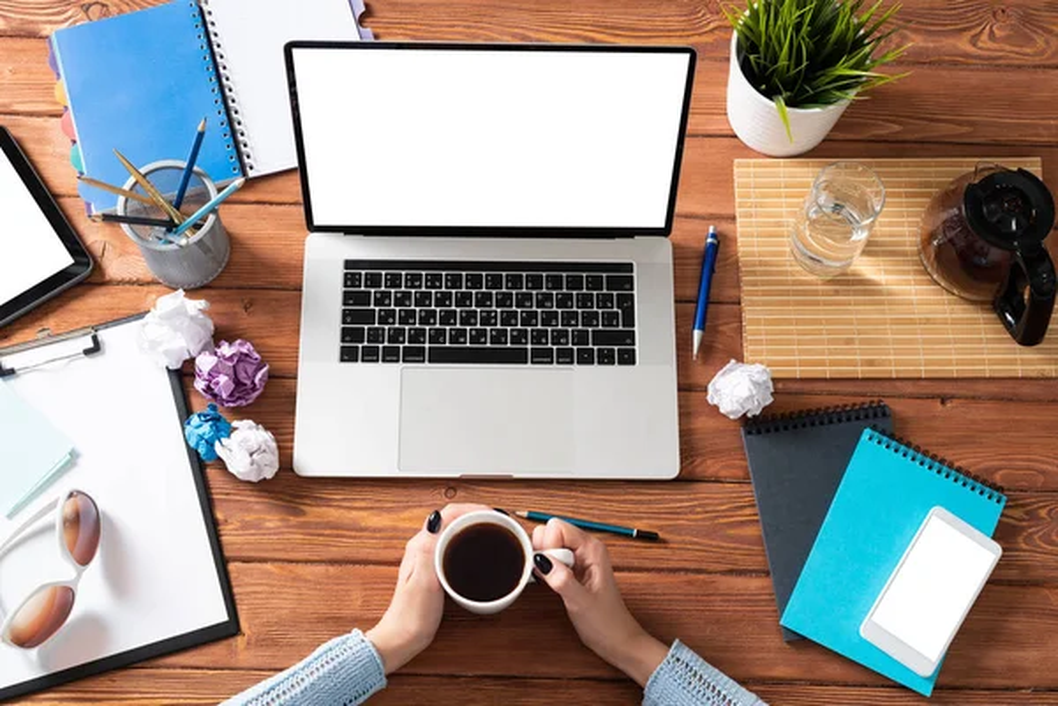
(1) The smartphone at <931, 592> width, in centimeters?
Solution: Best guess: 7 centimeters.
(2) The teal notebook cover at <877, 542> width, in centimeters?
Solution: Best guess: 15 centimeters.
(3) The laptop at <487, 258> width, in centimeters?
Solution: Best guess: 33 centimeters.
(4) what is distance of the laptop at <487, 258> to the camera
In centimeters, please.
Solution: 141 centimeters or so.
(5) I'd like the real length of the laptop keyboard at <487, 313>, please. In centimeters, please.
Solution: It comes to about 27 centimeters.
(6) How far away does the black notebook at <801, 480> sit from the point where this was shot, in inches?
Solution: Close to 54 inches.
